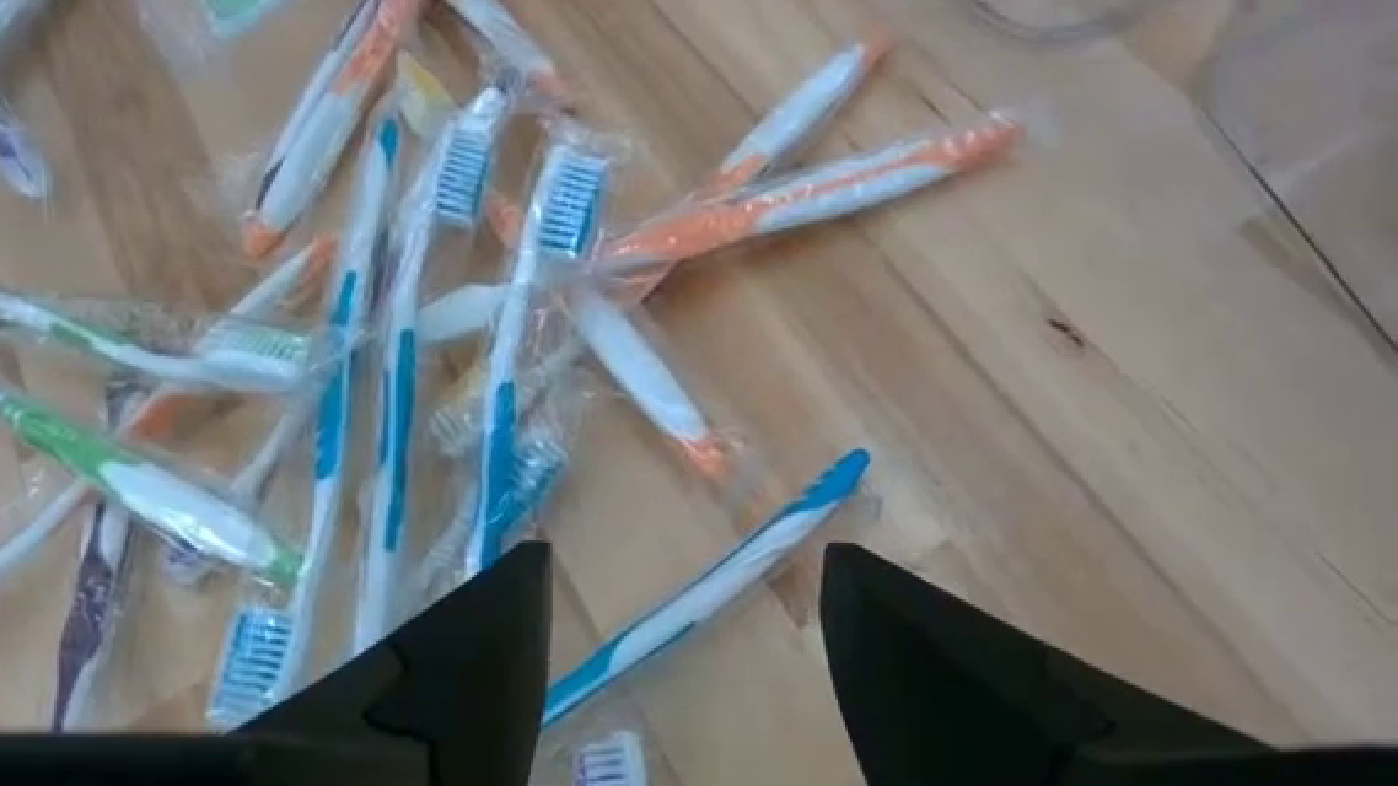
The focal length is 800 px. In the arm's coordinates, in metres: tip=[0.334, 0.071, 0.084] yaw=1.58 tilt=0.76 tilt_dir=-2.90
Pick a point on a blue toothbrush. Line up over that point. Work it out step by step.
Blue toothbrush: at (701, 590)
Going straight down, the gripper lands at: (738, 653)
Gap right in the picture ≈ -0.008 m
Gap up in the picture ≈ 0.014 m
Picture right, in the arm's axes = (cos(yaw), sin(yaw)) = (cos(1.58), sin(1.58)) = (-0.009, 1.000)
Picture up, in the arm's axes = (-sin(yaw), cos(yaw)) = (-1.000, -0.009)
Move = gap right * picture right + gap up * picture up = -0.008 * (-0.009, 1.000) + 0.014 * (-1.000, -0.009) = (-0.014, -0.008) m
New position = tip + move = (0.334, 0.071) + (-0.014, -0.008) = (0.320, 0.063) m
Distance to move = sqrt((-0.014)^2 + (-0.008)^2) = 0.016 m
Lined up before moving (within 0.02 m)? 0.016 < 0.02, so yes
